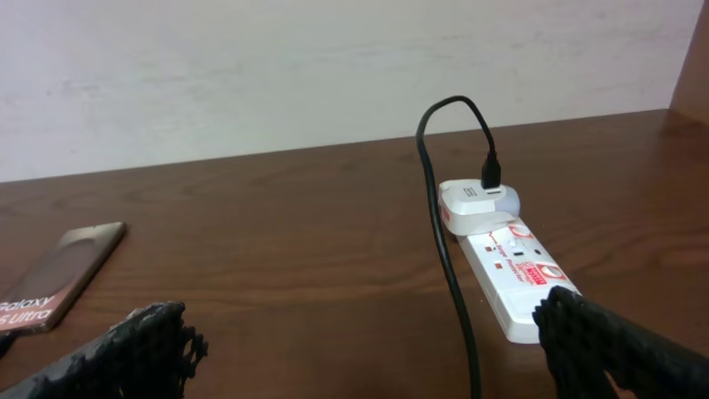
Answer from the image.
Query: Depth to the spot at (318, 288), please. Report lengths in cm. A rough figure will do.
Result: The spot at (318, 288) sits about 34 cm away.
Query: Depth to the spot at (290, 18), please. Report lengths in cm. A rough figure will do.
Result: The spot at (290, 18) sits about 52 cm away.
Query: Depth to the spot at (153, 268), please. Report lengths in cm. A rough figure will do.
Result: The spot at (153, 268) sits about 38 cm away.
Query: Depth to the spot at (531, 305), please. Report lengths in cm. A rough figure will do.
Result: The spot at (531, 305) sits about 26 cm away.
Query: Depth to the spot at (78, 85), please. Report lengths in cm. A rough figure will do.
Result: The spot at (78, 85) sits about 55 cm away.
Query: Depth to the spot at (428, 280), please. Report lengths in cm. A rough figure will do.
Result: The spot at (428, 280) sits about 33 cm away.
